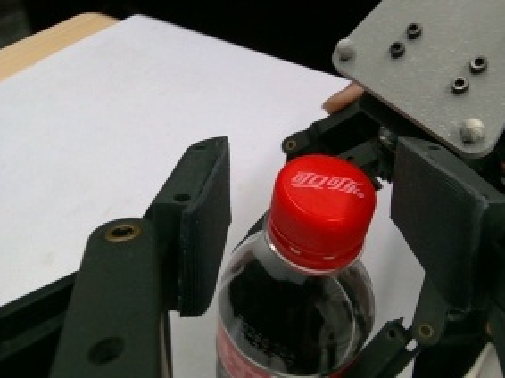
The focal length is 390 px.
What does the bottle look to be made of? It looks like clear plastic.
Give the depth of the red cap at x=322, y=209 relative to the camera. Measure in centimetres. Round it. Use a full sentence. The red cap at x=322, y=209 has a depth from the camera of 11 cm.
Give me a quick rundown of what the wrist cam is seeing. A capped plastic bottle of dark liquid sits between two black gripper fingers. Behind it there's a white sheet on a light wood surface, with a grey plate held by dark screws at the upper right.
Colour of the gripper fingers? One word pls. Black
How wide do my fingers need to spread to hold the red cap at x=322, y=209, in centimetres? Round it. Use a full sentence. Width-wise, the red cap at x=322, y=209 comes in at 3 cm.
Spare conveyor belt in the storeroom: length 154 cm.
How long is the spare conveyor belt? 154 cm
